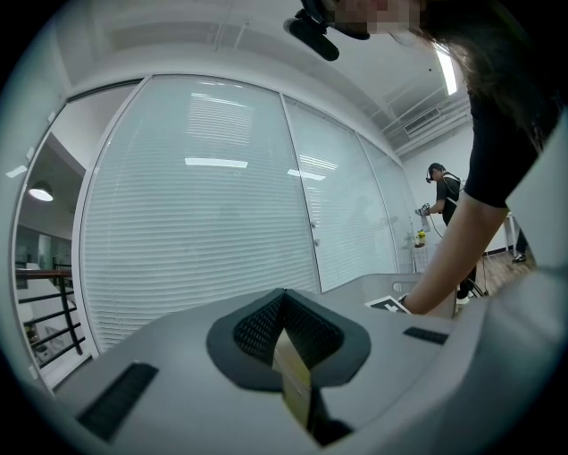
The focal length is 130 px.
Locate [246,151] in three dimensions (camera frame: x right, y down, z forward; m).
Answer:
(-0.191, -0.392, 0.628)

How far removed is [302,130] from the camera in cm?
89.0

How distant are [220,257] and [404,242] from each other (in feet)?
6.20

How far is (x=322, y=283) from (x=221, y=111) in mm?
1131

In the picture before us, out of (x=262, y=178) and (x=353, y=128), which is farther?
(x=353, y=128)

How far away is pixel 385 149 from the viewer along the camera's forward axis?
76.47 inches

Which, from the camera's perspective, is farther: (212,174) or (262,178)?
(262,178)

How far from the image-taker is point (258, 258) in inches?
21.64

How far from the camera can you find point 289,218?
0.66 meters

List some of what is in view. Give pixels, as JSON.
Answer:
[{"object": "person", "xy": [442, 191]}]

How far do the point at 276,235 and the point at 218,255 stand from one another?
260 mm

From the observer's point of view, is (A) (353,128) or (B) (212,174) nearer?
(B) (212,174)

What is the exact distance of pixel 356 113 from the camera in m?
1.74

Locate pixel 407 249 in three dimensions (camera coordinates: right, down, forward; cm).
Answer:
(156.0, 28.7, 134.1)

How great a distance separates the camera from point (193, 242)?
451 mm

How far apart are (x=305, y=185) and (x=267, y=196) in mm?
256

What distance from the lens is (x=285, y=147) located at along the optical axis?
2.471 feet

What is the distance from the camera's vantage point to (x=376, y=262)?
0.93 meters
